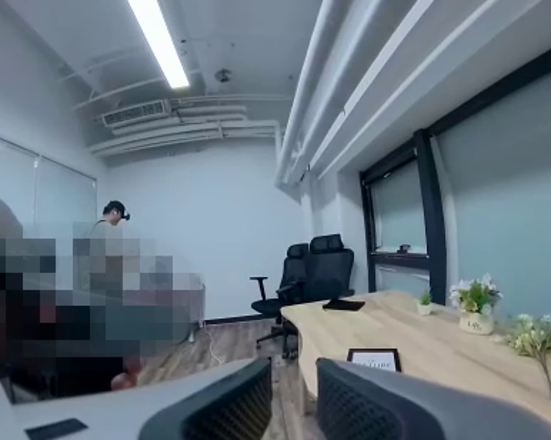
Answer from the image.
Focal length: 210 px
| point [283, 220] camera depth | 3.2 m |
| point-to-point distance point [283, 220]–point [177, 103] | 2.2 m |
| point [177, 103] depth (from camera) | 2.7 m |
